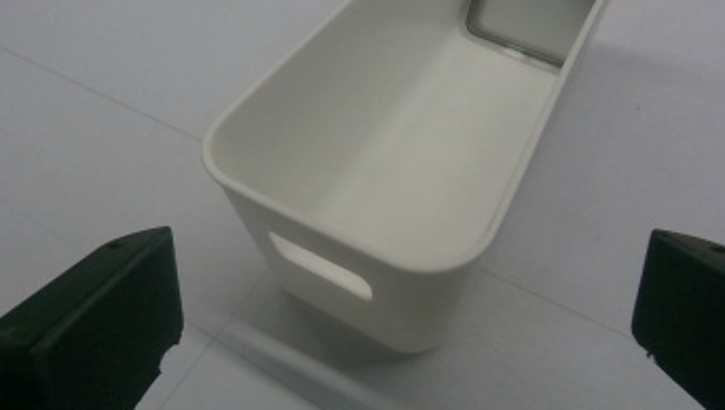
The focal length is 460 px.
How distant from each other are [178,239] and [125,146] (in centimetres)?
8.5

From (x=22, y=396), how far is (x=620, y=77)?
33.6cm

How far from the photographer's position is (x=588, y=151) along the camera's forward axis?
0.863 feet

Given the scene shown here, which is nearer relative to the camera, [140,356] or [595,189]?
[140,356]

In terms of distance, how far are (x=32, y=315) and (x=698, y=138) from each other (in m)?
0.318

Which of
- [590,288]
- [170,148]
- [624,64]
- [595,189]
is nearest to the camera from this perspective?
[590,288]

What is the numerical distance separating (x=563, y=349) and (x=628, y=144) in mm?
135

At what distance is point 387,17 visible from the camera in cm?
22.9

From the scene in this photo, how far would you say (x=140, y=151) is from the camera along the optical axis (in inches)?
11.12

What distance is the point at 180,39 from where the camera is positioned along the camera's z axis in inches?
13.75

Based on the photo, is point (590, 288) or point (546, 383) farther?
point (590, 288)

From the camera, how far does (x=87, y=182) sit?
0.269m

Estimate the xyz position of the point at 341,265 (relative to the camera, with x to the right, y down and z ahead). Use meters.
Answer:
(-0.006, 0.019, 0.140)

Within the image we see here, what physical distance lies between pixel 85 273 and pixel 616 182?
0.255 meters

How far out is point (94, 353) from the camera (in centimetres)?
6.4

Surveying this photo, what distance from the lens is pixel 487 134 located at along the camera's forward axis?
10.74 inches

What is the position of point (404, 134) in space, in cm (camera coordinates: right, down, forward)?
(2.5, -4.2, 27.4)

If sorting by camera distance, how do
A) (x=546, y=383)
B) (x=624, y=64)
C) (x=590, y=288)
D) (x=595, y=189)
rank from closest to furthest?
(x=546, y=383) < (x=590, y=288) < (x=595, y=189) < (x=624, y=64)

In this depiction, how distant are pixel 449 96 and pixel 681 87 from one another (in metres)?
0.146

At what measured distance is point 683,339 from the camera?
0.078 meters

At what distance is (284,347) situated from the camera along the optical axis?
0.677 feet

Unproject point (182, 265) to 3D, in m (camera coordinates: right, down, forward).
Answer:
(-0.092, 0.031, 0.234)

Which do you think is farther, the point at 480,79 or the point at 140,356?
the point at 480,79
